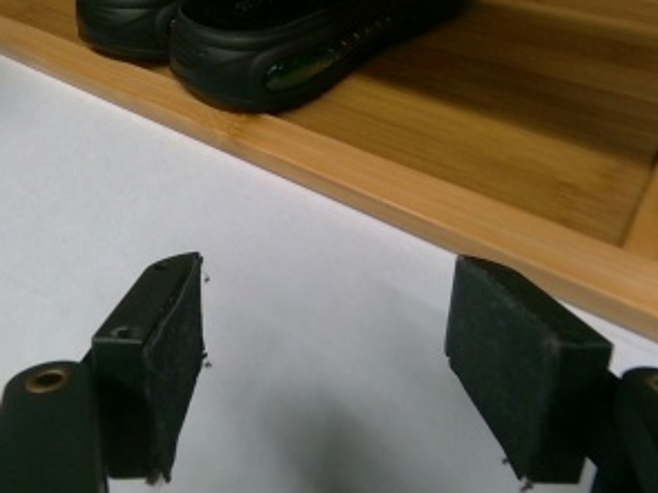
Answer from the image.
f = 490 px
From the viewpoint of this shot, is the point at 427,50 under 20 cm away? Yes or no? no
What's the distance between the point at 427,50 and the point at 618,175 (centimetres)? ~10.3 cm
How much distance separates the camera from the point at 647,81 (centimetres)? ~21.4 cm
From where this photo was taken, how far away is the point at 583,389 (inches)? ~2.8 in
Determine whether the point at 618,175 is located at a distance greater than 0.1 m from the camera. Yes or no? yes
